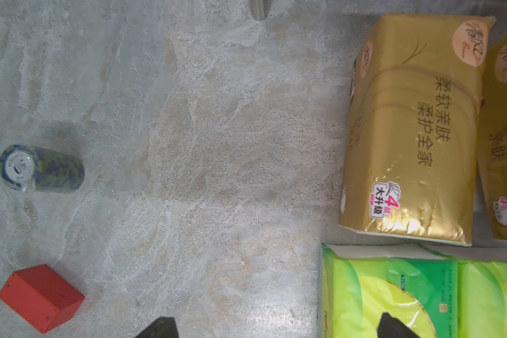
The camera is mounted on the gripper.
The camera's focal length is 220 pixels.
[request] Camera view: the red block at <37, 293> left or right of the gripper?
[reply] Left.
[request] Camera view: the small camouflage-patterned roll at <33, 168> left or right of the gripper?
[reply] Left.
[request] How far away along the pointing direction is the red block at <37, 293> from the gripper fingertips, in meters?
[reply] 0.085 m.
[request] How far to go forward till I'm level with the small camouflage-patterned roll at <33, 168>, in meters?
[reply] 0.120 m.
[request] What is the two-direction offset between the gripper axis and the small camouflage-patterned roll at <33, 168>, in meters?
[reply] Left by 0.213 m; up by 0.023 m.
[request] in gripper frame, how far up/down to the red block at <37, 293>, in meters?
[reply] Down by 0.081 m.
